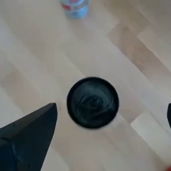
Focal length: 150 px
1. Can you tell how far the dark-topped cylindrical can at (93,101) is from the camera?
approx. 315 mm
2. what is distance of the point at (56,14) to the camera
approx. 345 mm
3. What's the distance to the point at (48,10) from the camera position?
approx. 348 mm
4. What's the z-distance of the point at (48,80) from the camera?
approx. 327 mm
